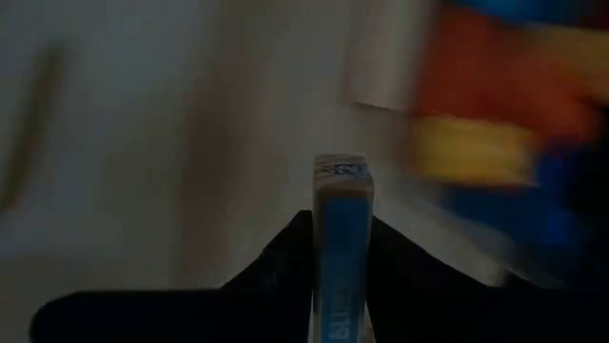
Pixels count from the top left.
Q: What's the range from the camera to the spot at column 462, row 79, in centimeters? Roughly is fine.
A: Roughly 18 cm
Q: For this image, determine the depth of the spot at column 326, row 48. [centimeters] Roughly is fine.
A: Roughly 17 cm
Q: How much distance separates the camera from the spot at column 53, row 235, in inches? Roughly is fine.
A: Roughly 6 in
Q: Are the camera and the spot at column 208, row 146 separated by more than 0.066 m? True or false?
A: True
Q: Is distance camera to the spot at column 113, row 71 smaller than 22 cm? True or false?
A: True
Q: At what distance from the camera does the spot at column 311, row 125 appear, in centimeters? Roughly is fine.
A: Roughly 18 cm
